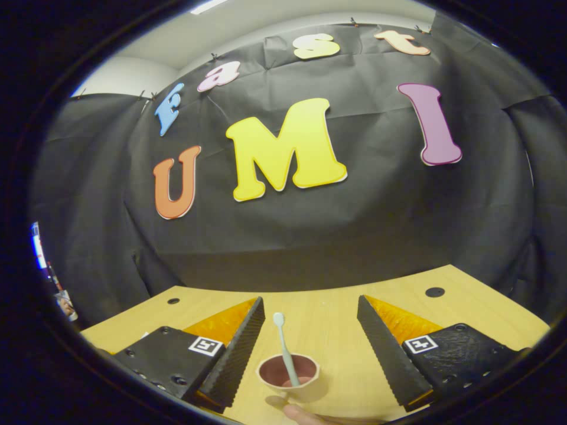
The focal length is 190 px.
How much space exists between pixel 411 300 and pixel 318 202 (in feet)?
1.304

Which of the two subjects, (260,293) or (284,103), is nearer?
(284,103)

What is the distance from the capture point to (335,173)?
0.487m

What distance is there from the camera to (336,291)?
51.7 cm

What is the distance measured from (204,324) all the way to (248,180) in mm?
520

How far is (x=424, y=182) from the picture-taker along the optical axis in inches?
15.89

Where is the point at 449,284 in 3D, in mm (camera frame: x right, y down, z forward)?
(450, 228, 333)

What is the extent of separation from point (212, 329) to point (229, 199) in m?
0.544

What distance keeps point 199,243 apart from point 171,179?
1.097ft

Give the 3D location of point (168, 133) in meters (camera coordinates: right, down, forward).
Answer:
(-0.578, -0.430, 0.717)

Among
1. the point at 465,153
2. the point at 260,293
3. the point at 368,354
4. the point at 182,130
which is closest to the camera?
the point at 368,354

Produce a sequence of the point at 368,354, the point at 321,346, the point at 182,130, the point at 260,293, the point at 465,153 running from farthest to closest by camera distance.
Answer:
the point at 182,130
the point at 260,293
the point at 465,153
the point at 321,346
the point at 368,354

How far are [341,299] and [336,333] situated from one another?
0.154 meters

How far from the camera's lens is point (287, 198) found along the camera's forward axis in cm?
53.6

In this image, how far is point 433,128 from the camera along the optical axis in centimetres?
35.2

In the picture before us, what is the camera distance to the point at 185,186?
0.666 meters

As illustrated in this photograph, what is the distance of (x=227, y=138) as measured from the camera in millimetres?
601

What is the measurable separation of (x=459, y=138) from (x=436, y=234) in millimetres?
353

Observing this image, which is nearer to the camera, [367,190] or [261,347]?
[261,347]

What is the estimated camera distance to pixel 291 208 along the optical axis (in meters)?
0.532

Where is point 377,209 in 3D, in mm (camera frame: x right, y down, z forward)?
(248, -11, 459)

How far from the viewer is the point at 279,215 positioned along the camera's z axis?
0.543 m
